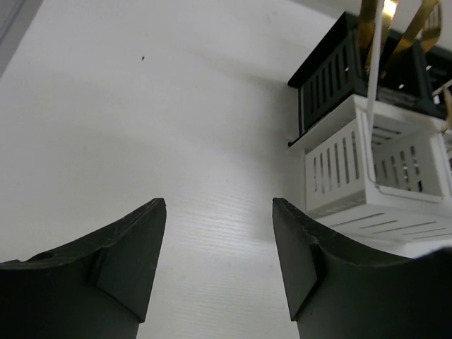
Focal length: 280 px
Compute the lateral displacement of the gold utensils at column 413, row 35 from the center of the fingertips. [centimetres] -> Maybe 21.0 centimetres right.
What's the fingertip-to-target distance if the target is the black holder at column 325, row 78 in centimetres? -> 25.4 centimetres away.
Robot, how far forward along the approach axis is the gold utensils at column 413, row 35 from your fingertips in centimetres? -> About 22.4 centimetres, forward only.
